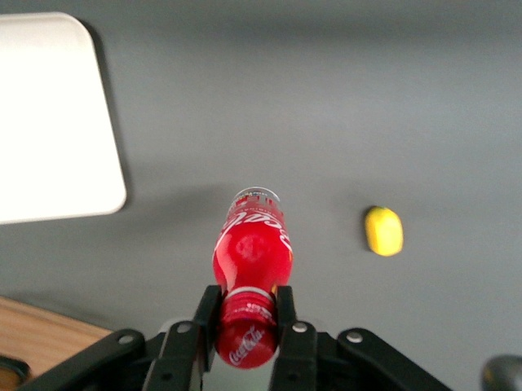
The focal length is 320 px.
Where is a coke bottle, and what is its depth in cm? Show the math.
Location: (251, 252)
Opposite edges: (215, 278), (289, 278)
Span in pixels = 289 - 215 = 74 px
Actual span: about 4.2 cm
Depth = focal length * actual span / span in pixels = 320 * 4.2 / 74 = 18.2 cm
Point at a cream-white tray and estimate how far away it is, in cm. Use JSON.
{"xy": [50, 122], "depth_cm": 42.6}
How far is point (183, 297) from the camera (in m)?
0.53
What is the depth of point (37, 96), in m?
0.41
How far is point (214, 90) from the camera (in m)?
0.43
